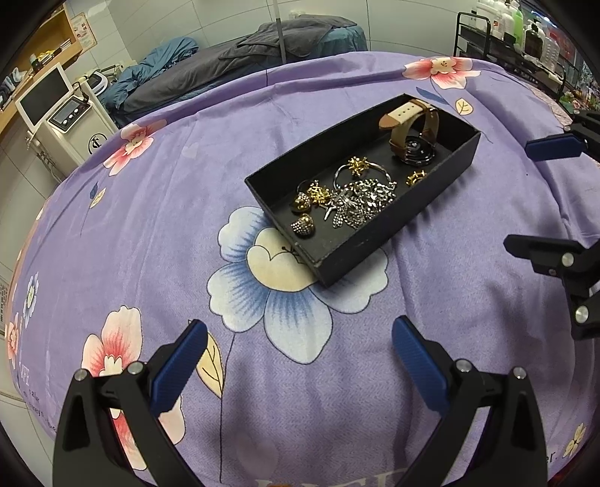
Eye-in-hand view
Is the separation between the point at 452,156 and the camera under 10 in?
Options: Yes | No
Yes
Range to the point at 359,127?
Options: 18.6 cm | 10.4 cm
18.6 cm
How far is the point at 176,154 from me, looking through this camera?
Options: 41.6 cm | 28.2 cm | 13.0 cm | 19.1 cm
28.2 cm
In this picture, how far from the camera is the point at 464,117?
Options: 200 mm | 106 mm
200 mm
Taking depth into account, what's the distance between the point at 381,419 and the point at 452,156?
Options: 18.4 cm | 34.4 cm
18.4 cm
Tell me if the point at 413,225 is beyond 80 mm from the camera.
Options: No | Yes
Yes
